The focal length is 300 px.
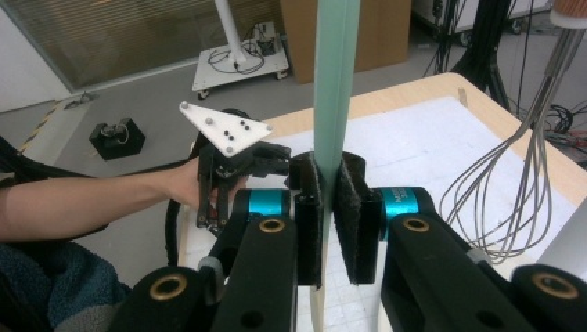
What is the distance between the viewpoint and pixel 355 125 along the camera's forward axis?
558 millimetres

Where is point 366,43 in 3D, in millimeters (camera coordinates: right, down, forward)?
(442, -744, 1835)

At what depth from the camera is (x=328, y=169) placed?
96 millimetres

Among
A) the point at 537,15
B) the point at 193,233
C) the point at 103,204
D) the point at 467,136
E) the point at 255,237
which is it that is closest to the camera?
the point at 255,237

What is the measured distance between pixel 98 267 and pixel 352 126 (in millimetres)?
473

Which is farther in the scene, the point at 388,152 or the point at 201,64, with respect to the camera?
the point at 201,64

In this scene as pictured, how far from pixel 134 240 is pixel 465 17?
217.8 centimetres

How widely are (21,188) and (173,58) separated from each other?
2.340m

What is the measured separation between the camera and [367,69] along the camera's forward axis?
1.956 m

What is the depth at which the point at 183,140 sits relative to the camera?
1750mm

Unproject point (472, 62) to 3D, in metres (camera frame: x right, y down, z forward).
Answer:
(0.755, -0.432, 1.261)

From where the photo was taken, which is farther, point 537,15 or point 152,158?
point 537,15

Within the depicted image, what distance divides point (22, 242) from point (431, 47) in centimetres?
225.2

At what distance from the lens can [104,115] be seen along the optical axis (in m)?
2.163

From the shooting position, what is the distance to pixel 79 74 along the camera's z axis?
7.971ft

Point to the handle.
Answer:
(335,83)

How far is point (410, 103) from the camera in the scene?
602 millimetres

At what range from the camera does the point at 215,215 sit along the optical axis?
0.324 m
